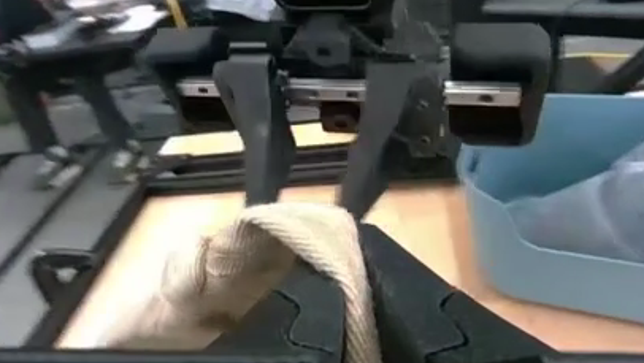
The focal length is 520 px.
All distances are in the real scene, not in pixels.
Distance of the spot at column 405, row 303 relative to the spot at column 527, row 103?
=> around 18.8 centimeters
Work out how far the spot at column 333, row 216 is from the spot at column 478, row 275.
=> around 42.5 centimeters
how far away is the spot at column 527, row 103 from the camera in this shot
=> around 23.5 centimeters
Of the two, the spot at column 478, row 275 and the spot at column 121, row 10, which one is farther back?
=> the spot at column 121, row 10
How far is the spot at column 121, row 10 away from the spot at column 541, row 19?
=> around 189.6 centimeters
Tell me the distance from the viewpoint to the spot at column 405, row 303.
=> around 7.4 centimeters
Find which of the spot at column 2, row 124 and the spot at column 541, row 19 lies farther from the camera.
=> the spot at column 2, row 124
At what distance from the camera does the spot at column 333, row 216 appear?
=> around 10.0 centimeters
